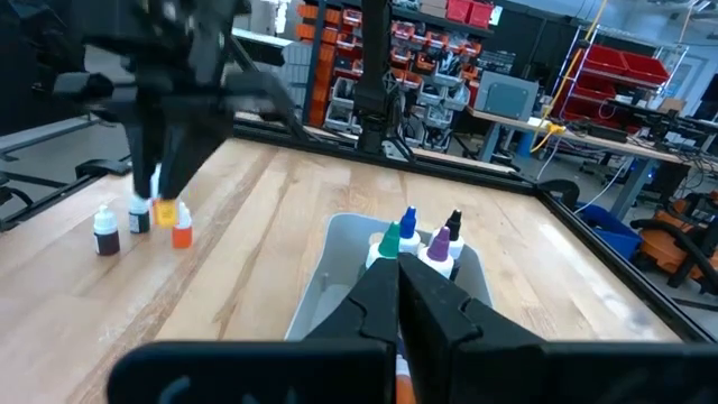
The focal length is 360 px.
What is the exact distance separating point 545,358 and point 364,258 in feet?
1.078

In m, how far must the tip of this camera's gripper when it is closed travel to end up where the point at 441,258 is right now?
0.171

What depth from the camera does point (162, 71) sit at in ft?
0.872

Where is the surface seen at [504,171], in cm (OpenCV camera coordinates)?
(32.3, -7.5, 81.8)

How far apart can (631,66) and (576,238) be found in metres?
4.146

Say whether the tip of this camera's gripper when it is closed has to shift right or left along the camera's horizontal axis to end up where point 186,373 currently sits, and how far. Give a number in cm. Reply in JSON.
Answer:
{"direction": "left", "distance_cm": 2.8}

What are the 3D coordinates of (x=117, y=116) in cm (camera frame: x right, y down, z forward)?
(-18.3, -6.6, 27.1)

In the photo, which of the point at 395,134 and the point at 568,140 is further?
the point at 568,140

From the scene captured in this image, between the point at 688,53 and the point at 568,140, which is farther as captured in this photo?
the point at 688,53

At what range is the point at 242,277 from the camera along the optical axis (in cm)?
35.6

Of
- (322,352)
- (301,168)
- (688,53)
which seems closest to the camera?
(322,352)

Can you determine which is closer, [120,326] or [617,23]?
[120,326]

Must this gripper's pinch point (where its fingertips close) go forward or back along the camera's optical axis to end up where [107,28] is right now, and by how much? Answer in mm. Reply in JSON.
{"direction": "forward", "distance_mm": 113}

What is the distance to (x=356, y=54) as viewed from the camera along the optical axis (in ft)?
7.285

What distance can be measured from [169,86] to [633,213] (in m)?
3.594

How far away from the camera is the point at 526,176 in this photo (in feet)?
2.632

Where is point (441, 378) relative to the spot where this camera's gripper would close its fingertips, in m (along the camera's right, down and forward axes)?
(0.004, 0.013, -0.043)

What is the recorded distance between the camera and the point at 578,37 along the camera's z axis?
4.057 metres

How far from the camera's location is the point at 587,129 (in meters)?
2.418

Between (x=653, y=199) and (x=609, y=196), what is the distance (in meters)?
0.498

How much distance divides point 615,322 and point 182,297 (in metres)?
0.463

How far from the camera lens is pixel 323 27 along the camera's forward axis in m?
2.300

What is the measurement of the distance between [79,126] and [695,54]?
5.934m

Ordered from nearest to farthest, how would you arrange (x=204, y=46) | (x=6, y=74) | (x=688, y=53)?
(x=204, y=46)
(x=6, y=74)
(x=688, y=53)

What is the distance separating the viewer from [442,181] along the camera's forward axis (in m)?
0.714

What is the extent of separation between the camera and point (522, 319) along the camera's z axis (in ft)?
1.268

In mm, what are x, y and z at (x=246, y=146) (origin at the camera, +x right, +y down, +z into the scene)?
(-212, -106, 669)
